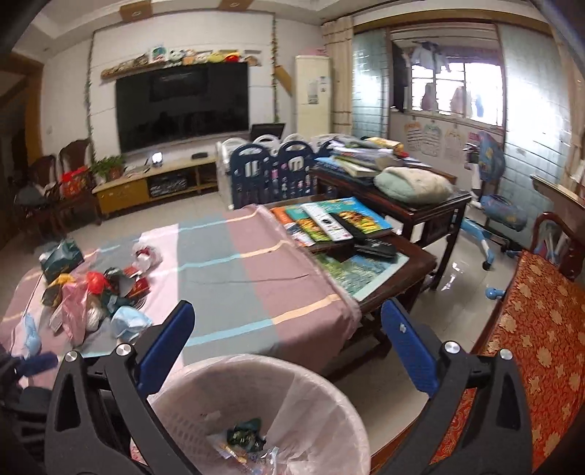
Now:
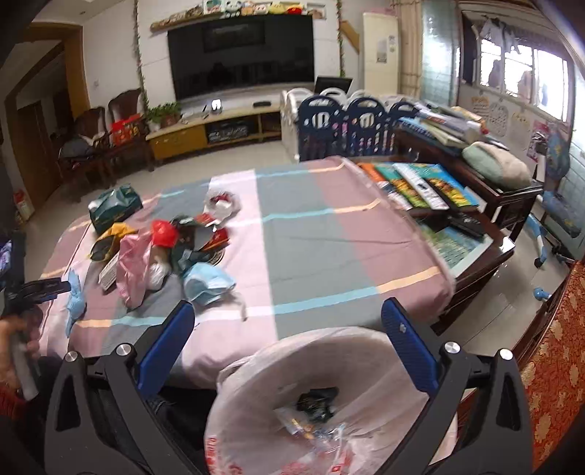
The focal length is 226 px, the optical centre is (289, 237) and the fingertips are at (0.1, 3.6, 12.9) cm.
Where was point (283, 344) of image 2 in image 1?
[185, 370]
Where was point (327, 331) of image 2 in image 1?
[220, 359]
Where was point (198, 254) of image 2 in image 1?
[124, 300]
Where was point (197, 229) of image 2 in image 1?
[121, 278]
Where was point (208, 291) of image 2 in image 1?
[129, 329]
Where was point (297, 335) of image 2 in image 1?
[196, 363]
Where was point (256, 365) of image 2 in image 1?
[166, 388]
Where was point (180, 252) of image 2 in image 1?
[108, 297]
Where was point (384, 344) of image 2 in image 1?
[276, 367]
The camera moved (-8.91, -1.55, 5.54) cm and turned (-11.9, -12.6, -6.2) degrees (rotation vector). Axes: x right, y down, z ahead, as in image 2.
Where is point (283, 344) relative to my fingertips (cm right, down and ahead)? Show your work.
Match in image 1: (185, 370)
Lens distortion: too large to triangulate
Depth by eye ≈ 24.7 cm
Right of the camera ≈ -0.8 cm
Down from the camera ≈ 12.7 cm
Offset = (right, down, depth) − fingertips = (-0.8, 12.7, 24.7) − (0.1, 3.6, 12.9) = (-0.9, 9.1, 11.8) cm
Between the fingers? no
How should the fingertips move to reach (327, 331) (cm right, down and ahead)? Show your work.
Match in image 1: (220, 359)
Lens distortion: too large to triangulate
Depth by eye ≈ 25.3 cm
Right of the camera ≈ 4.5 cm
Down from the camera ≈ 11.4 cm
Offset = (right, down, depth) − fingertips = (4.5, 11.4, 25.3) − (0.1, 3.6, 12.9) = (4.4, 7.8, 12.4) cm
Between the fingers? no
